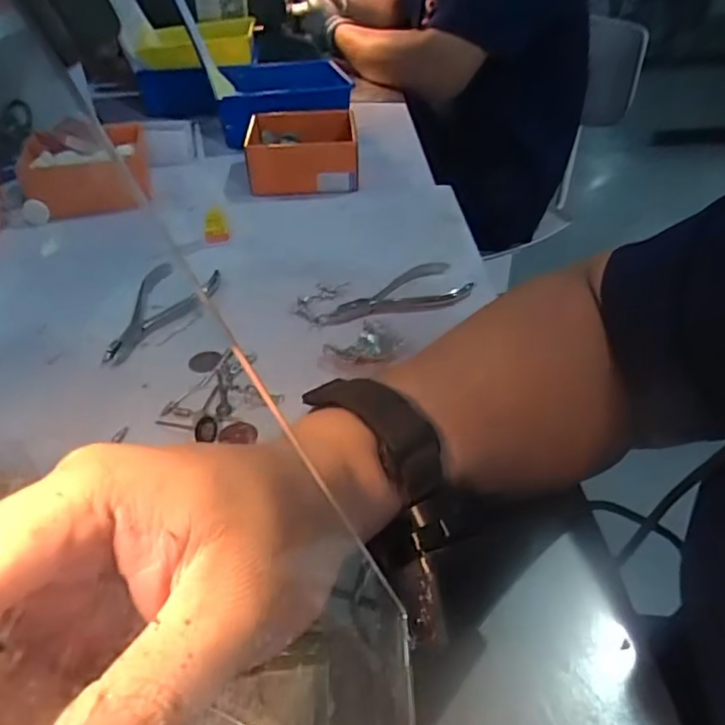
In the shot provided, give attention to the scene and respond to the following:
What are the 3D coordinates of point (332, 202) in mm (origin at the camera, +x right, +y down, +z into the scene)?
(-32, -170, 645)

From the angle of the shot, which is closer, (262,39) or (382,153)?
(382,153)

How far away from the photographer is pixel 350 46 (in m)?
1.075

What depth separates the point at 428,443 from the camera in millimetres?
235

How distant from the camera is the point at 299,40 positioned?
1.088m

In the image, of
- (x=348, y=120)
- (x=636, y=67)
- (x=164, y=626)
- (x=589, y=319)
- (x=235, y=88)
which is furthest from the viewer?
(x=636, y=67)

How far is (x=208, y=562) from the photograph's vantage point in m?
0.156

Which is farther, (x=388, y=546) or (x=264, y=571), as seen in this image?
(x=388, y=546)

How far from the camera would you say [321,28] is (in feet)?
3.567

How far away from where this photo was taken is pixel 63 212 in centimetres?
61.1

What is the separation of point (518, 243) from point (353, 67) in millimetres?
479

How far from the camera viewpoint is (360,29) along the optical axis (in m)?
1.084

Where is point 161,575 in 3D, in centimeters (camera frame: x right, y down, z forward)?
(-5.1, 5.4, 15.5)

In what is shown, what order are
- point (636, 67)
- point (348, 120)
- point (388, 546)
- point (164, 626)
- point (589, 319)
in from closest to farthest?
point (164, 626) < point (388, 546) < point (589, 319) < point (348, 120) < point (636, 67)

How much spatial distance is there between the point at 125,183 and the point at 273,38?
1.908ft

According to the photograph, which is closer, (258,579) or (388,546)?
(258,579)

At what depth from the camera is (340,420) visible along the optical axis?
0.229 metres

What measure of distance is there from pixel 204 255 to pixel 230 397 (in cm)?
21.0

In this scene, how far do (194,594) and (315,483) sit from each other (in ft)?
0.175

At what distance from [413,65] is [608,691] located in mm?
927

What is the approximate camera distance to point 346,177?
26.05 inches

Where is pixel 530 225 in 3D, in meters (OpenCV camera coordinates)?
(0.352, -0.287, 1.273)

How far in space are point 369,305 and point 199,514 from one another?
327mm
